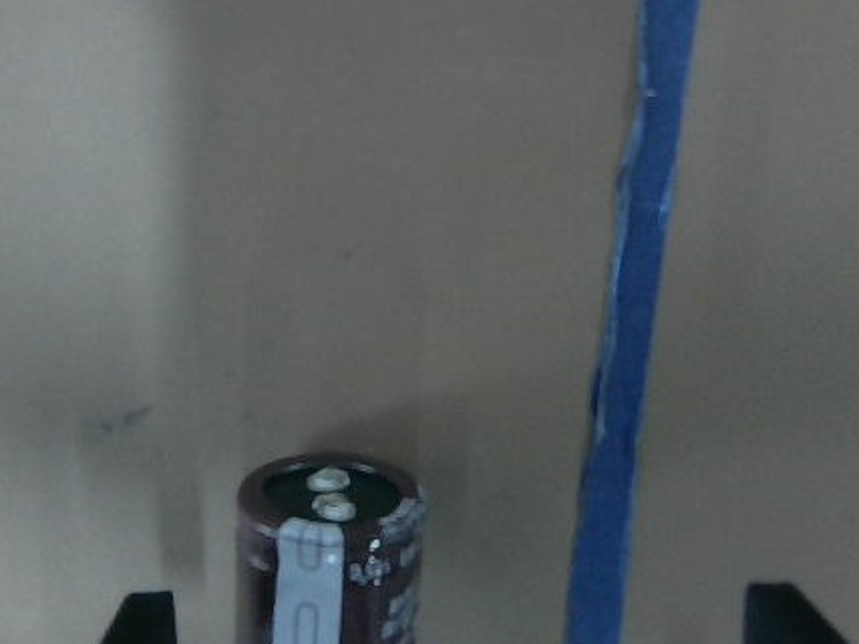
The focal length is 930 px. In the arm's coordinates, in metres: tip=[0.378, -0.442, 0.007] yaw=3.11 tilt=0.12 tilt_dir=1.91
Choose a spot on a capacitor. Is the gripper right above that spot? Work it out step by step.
Capacitor: pixel (330, 620)
Going straight down, the gripper lands at: (445, 579)
Error right in the image ≈ -0.020 m
Error up in the image ≈ 0.011 m (measured parallel to the ground, though from here the point appears below the landing spot)
Image right, in the arm's axes = (cos(yaw), sin(yaw)) = (cos(3.11), sin(3.11)) = (-1.000, 0.032)
Image up, in the arm's axes = (-sin(yaw), cos(yaw)) = (-0.032, -1.000)
Move = error right × image right + error up × image up = -0.020 × (-1.000, 0.032) + 0.011 × (-0.032, -1.000) = (0.020, -0.012) m
Target = tip + move = (0.378, -0.442) + (0.020, -0.012) = (0.398, -0.454) m
Distance to move = √(0.020² + (-0.012)²) = 0.023 m
Lined up (within 0.02 m)? 0.023 ≥ 0.02, so no
